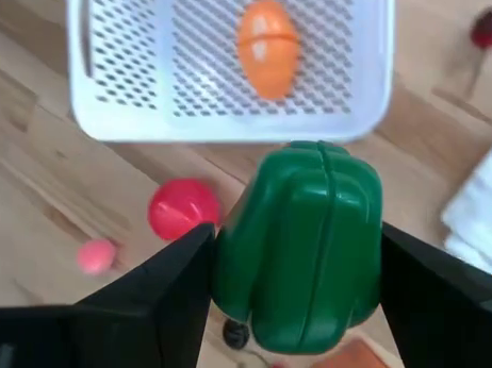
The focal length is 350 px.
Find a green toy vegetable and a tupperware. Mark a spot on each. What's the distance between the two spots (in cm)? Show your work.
Green toy vegetable: pixel (299, 247), depth ≈ 8.0 cm
Tupperware: pixel (227, 121), depth ≈ 28.2 cm
Gap in the image plane ≈ 7.2 cm
Depth gap = 28.2 - 8.0 = 20.2 cm
Straight-line distance = √(gap in the image plane² + depth gap²) = √(7.2² + 20.2²) = 21.4 cm
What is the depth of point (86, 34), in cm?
22.6
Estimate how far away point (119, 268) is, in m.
0.327
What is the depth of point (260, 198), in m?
0.084
